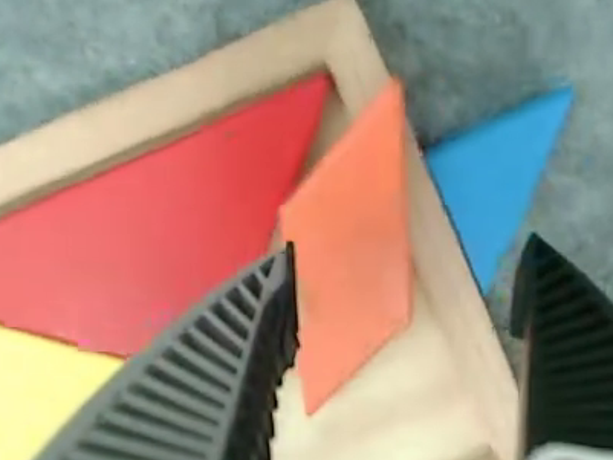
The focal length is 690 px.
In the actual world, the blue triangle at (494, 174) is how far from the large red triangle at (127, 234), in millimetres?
71
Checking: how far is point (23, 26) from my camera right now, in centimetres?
12.7
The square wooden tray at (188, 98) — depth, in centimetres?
12.4
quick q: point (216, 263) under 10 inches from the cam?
yes
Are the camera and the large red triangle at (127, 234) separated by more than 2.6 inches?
yes
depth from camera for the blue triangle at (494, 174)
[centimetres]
13.3
